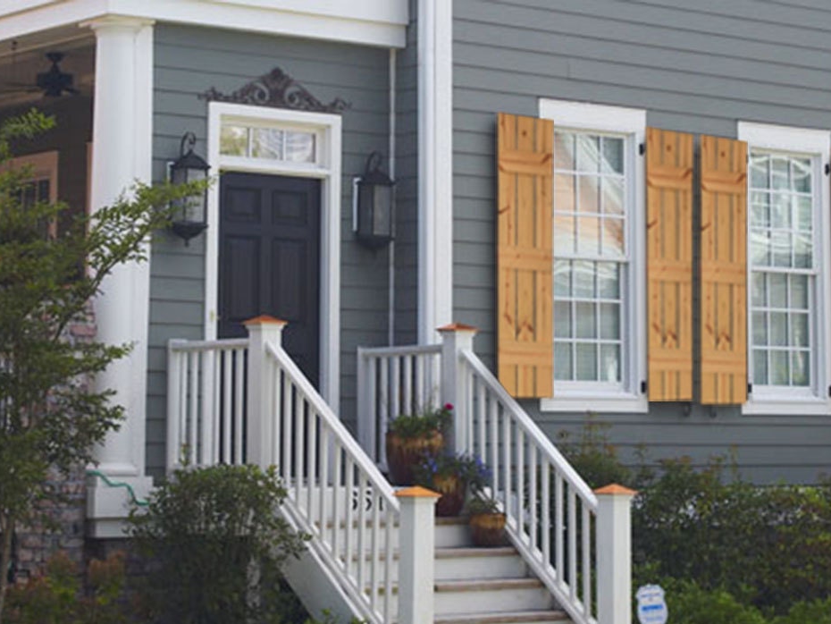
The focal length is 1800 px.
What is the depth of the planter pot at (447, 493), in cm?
1126.6
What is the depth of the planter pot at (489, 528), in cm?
1111.7
